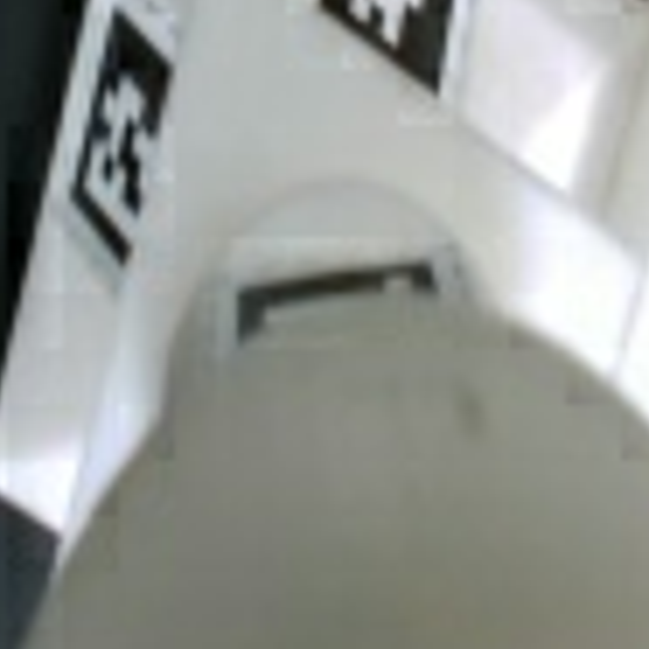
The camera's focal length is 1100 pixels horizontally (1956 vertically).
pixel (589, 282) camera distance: 5.2 inches.
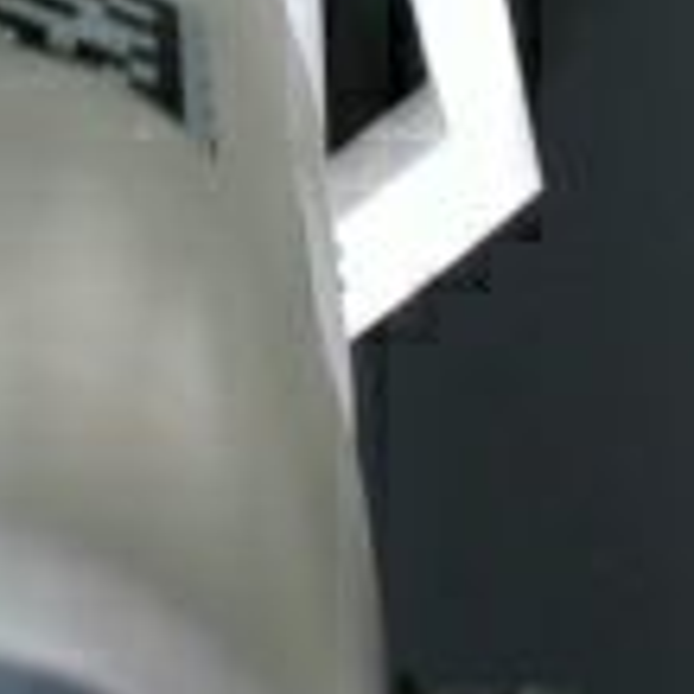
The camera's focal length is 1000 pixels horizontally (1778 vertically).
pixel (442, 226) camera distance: 10.7 inches.
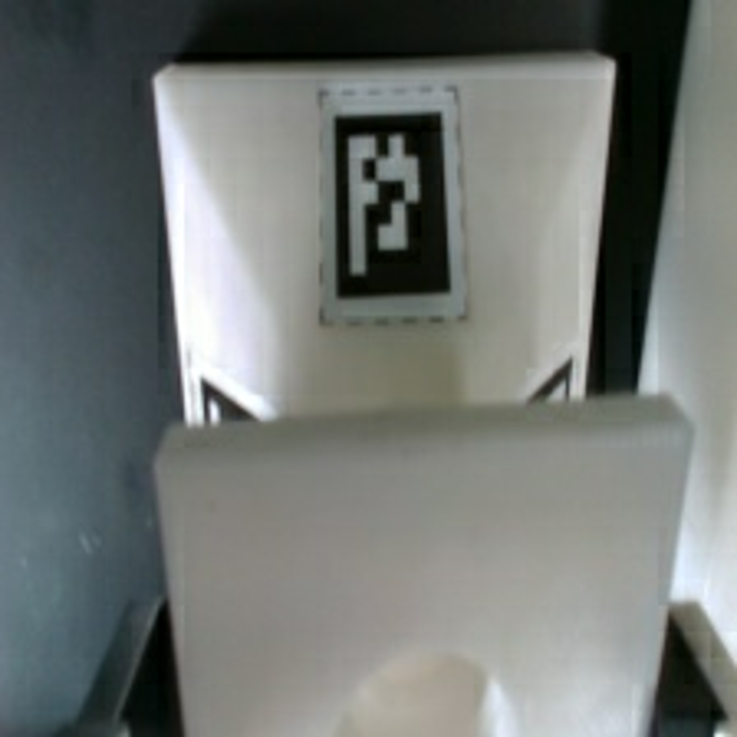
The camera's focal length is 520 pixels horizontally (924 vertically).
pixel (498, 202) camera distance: 3.9 inches.
